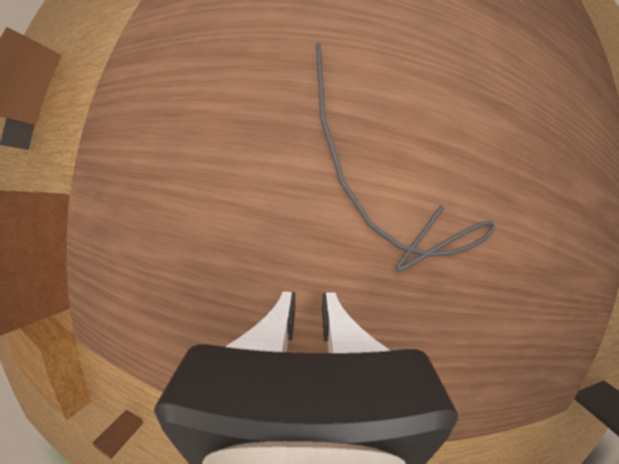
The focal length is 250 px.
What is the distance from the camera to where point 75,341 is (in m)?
0.910

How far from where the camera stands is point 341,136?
15.9 cm

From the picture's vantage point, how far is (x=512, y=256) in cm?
15.5

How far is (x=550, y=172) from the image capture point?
0.482 feet

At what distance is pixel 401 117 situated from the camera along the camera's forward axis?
15.5cm

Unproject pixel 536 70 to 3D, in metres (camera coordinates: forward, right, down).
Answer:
(0.139, 0.233, -0.166)

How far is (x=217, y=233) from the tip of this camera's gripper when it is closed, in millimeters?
80

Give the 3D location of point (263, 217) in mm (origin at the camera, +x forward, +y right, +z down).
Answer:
(166, -31, -9)

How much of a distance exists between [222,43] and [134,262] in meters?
0.201

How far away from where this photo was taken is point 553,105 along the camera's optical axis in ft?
0.461

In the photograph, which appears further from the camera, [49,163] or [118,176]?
[49,163]

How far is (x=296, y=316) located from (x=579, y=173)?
12.39 inches

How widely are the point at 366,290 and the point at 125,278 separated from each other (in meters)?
0.204

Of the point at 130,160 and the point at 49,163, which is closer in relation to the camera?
the point at 130,160

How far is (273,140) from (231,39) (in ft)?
0.353

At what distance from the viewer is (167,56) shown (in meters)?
0.163

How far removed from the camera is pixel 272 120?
0.530 ft

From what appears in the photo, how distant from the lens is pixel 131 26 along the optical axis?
163 mm

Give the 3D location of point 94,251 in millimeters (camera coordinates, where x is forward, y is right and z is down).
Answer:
(180, -211, 19)

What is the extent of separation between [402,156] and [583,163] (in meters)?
0.230

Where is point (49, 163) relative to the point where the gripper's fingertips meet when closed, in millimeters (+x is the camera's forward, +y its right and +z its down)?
(702, -1531, -444)

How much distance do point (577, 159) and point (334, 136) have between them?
0.264 m

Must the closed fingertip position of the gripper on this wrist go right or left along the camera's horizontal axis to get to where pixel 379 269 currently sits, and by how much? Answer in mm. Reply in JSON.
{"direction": "right", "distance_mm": 48}
